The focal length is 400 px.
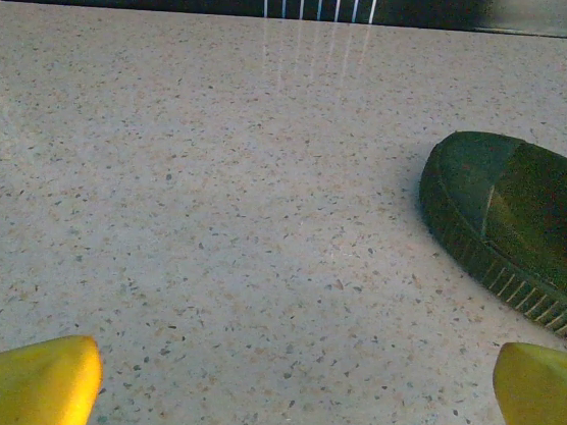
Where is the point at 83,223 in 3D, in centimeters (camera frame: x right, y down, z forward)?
(-10.7, 0.6, 21.4)

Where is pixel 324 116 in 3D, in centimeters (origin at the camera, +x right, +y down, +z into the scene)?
(3.1, -7.1, 29.5)

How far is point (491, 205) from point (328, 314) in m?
0.096

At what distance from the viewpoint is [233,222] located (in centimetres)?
22.0

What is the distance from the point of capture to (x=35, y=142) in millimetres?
256

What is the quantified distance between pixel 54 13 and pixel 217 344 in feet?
1.237

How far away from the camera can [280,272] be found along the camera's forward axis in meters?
0.200

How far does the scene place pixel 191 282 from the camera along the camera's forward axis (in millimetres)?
193

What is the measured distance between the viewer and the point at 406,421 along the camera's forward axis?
6.13 inches

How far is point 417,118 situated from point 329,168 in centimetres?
9.6

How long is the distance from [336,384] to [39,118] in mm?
257

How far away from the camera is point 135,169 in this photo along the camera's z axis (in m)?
0.244

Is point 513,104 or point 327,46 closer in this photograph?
point 513,104

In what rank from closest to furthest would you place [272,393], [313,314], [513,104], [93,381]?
[93,381] < [272,393] < [313,314] < [513,104]

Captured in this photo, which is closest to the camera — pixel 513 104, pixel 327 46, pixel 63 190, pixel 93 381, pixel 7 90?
pixel 93 381

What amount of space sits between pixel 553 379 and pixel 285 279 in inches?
5.31

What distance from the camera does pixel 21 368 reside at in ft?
0.245

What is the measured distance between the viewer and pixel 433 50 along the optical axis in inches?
15.07

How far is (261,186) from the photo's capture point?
241 mm

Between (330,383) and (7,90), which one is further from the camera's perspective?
(7,90)

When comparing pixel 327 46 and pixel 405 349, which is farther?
pixel 327 46

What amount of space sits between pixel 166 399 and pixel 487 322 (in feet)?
0.492

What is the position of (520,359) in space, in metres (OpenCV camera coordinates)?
(0.050, 0.031, 0.082)
